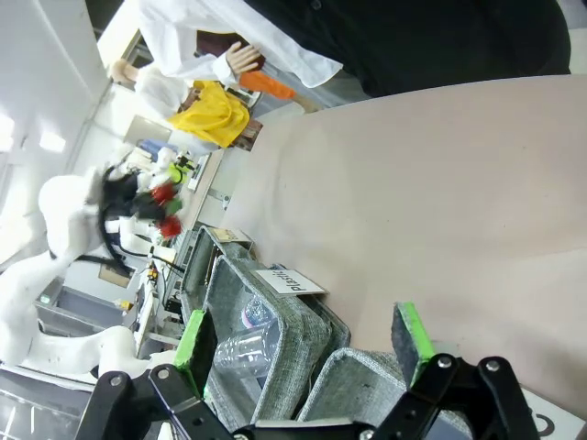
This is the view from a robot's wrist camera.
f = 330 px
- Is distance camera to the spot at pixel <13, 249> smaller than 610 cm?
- Yes.
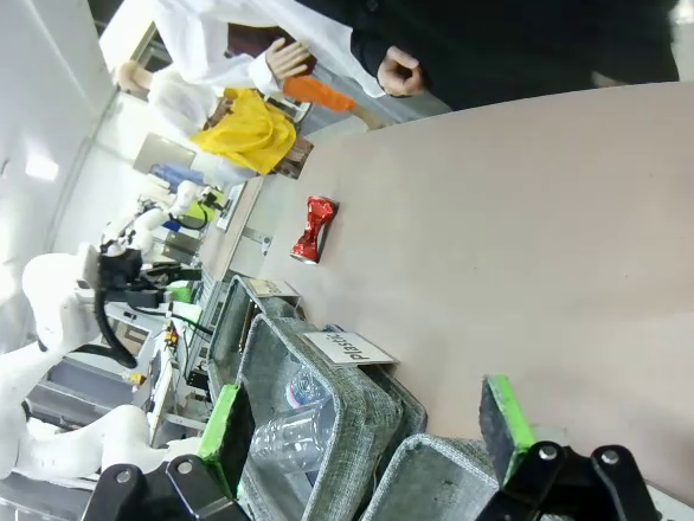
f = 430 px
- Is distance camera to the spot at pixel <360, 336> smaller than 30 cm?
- No.
